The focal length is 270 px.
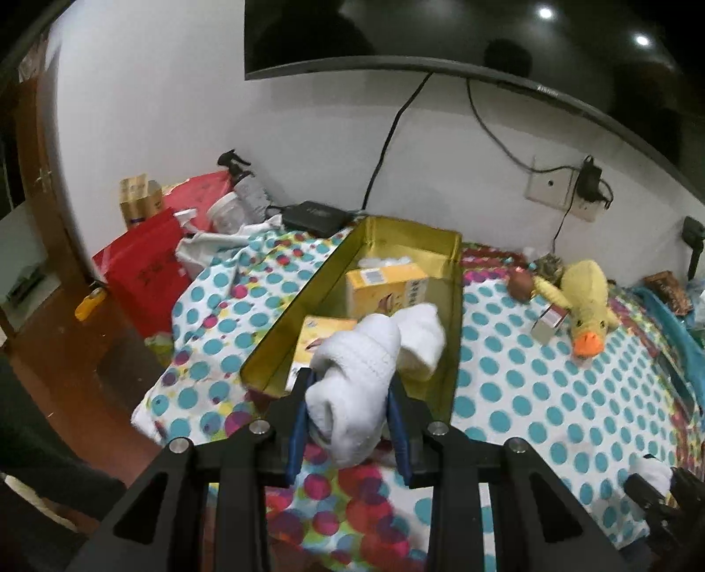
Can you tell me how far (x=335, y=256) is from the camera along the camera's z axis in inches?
12.82

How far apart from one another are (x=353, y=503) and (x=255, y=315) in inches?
9.25

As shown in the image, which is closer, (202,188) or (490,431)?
(490,431)

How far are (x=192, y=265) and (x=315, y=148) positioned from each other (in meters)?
0.319

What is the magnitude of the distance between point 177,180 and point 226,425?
71.5 centimetres

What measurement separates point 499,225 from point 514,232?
1.45 inches

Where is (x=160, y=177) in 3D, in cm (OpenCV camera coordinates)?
(-57.0, -38.5, 60.9)

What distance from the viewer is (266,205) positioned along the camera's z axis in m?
0.508

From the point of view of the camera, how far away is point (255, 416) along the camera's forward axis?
21.3 centimetres

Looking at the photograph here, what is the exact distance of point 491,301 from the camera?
343 mm

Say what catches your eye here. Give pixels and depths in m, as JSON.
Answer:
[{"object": "long gold tin box", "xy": [281, 326], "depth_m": 0.237}, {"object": "black adapter", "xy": [313, 214], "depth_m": 0.484}, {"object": "rolled white sock", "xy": [352, 395], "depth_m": 0.097}]

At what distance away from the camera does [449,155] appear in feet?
1.325

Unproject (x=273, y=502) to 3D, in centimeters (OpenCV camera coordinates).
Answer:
(-5.5, 14.8, 15.6)

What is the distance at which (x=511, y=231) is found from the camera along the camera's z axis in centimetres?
44.4

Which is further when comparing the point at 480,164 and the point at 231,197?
the point at 231,197

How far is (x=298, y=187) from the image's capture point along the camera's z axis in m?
0.532

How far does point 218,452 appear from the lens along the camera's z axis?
6.5 cm

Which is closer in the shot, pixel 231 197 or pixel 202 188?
pixel 231 197
